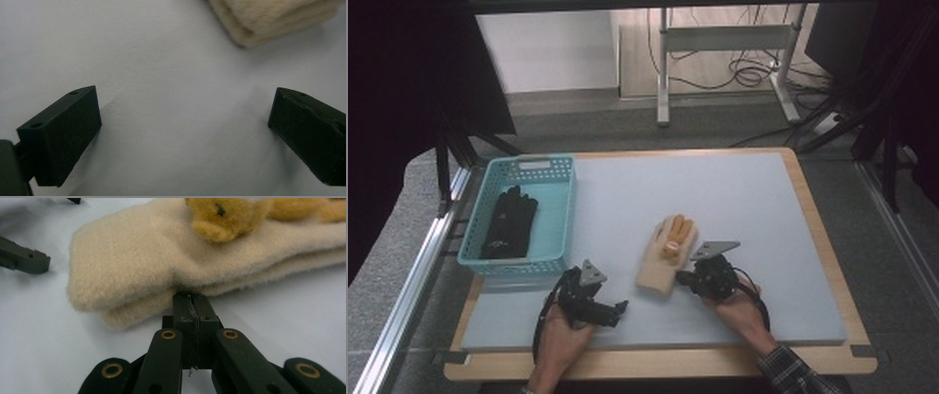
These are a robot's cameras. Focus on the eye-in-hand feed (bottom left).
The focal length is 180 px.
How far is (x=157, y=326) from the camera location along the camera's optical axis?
0.10 metres

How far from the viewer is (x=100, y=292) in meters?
0.10

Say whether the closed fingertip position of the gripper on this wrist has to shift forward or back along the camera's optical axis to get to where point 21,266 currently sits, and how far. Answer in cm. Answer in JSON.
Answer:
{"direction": "forward", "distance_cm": 2.4}

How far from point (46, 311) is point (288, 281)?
176 mm

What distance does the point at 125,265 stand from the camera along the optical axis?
101 millimetres

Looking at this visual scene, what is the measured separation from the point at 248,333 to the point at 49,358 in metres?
0.13

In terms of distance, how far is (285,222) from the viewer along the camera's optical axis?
0.12 metres

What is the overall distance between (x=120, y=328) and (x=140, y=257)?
49mm

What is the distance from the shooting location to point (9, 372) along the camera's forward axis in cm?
11.3

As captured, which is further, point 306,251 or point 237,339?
point 306,251

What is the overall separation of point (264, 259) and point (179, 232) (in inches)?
2.08

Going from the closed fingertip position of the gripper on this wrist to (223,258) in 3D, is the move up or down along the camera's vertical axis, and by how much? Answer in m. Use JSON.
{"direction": "up", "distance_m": 0.028}

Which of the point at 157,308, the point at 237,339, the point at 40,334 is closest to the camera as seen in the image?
the point at 237,339

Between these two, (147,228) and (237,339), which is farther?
(147,228)

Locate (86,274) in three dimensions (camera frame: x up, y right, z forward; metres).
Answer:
(0.012, -0.049, 0.100)

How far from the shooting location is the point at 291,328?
0.10 meters

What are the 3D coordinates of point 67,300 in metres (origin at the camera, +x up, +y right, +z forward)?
(-0.004, -0.081, 0.135)

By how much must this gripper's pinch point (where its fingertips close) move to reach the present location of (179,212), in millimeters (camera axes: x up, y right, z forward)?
(63, -4, 8)

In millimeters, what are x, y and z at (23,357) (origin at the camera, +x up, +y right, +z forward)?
(-41, -99, 117)

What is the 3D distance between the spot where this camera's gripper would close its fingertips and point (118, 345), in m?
0.05

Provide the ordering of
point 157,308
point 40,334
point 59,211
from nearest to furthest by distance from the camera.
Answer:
point 157,308 < point 40,334 < point 59,211

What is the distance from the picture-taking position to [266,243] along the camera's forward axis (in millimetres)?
105

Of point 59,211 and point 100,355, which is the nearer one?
point 100,355

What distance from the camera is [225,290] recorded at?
108 mm

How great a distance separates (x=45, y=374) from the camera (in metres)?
0.11

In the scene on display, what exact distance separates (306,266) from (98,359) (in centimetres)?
14.9
